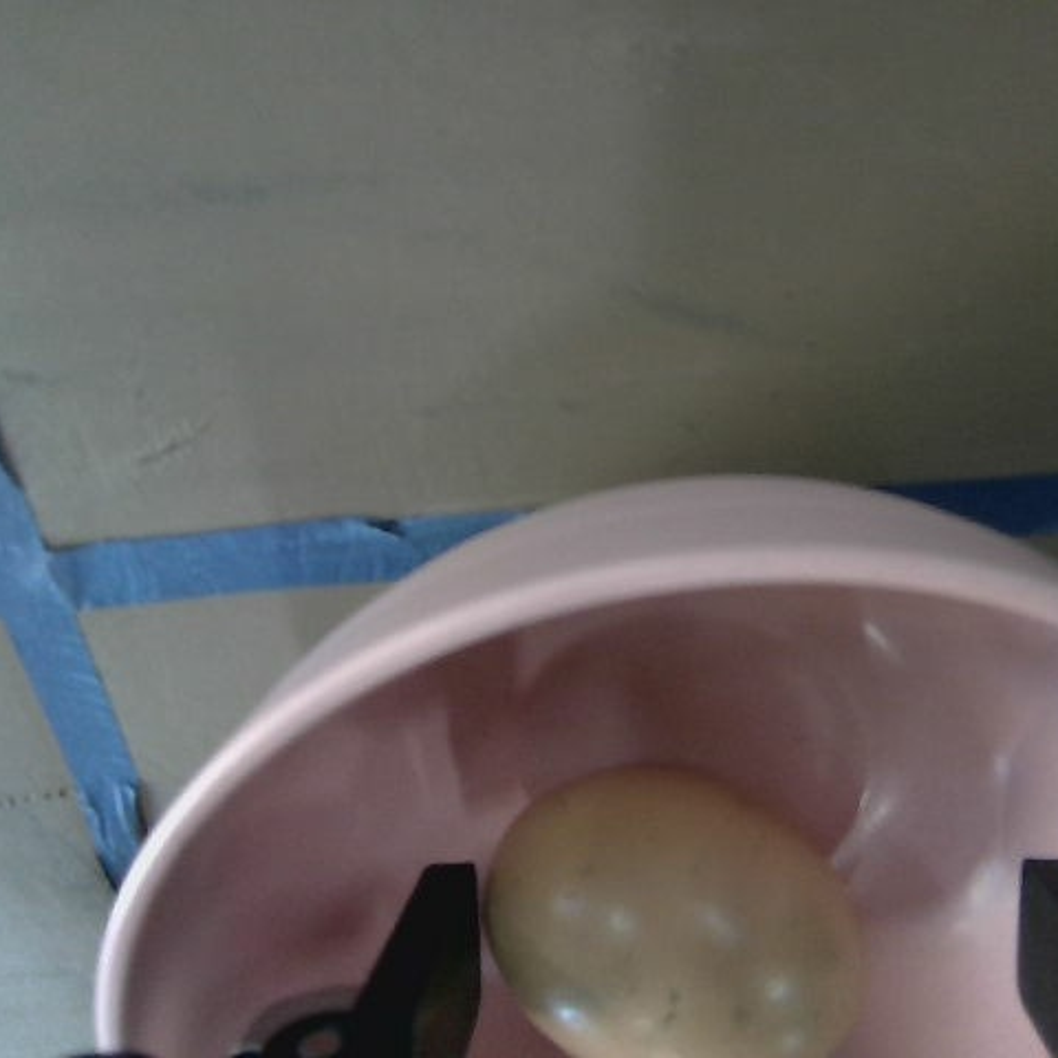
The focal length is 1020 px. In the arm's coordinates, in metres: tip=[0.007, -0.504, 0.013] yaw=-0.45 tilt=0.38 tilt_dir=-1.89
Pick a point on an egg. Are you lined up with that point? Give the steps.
Egg: pixel (666, 924)
Spot straight below the gripper: (734, 840)
Offset right in the picture ~ -0.014 m
Offset up in the picture ~ 0.026 m (measured parallel to the ground, though from here the point appears below the landing spot)
Picture right, in the arm's axes = (cos(yaw), sin(yaw)) = (cos(-0.45), sin(-0.45)) = (0.900, -0.435)
Picture up, in the arm's axes = (-sin(yaw), cos(yaw)) = (0.435, 0.900)
Move = offset right * picture right + offset up * picture up = -0.014 * (0.900, -0.435) + 0.026 * (0.435, 0.900) = (-0.001, 0.029) m
New position = tip + move = (0.007, -0.504) + (-0.001, 0.029) = (0.006, -0.475) m
Distance to move = sqrt((-0.001)**2 + 0.029**2) = 0.029 m
Lined up (within 0.02 m)? 0.029 >= 0.02, so no
